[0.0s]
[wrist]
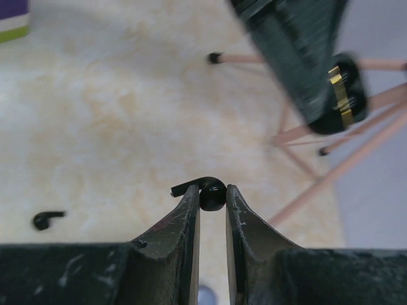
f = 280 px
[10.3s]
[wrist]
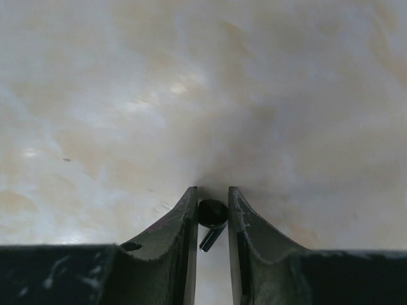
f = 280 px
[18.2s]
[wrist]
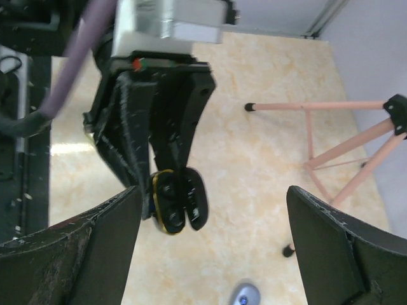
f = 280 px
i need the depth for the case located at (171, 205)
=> About 8.8in.
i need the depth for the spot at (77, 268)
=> About 3.2in.
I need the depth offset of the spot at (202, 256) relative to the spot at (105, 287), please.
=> About 15.5in.
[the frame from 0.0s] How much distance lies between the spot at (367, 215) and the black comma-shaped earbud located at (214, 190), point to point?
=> About 21.5in.
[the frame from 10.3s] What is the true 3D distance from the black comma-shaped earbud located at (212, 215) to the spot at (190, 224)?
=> About 2.4in.
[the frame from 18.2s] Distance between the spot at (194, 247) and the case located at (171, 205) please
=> About 12.0in.
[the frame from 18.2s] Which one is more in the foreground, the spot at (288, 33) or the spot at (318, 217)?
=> The spot at (318, 217).
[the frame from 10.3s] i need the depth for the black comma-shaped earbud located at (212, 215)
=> About 5.9in.
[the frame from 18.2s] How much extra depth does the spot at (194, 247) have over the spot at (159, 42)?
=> About 12.1in.
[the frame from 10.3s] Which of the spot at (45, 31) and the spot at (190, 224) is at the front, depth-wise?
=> The spot at (190, 224).
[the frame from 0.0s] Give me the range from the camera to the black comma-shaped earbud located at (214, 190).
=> About 5.5in.
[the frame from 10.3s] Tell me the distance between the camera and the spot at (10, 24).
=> About 5.5in.
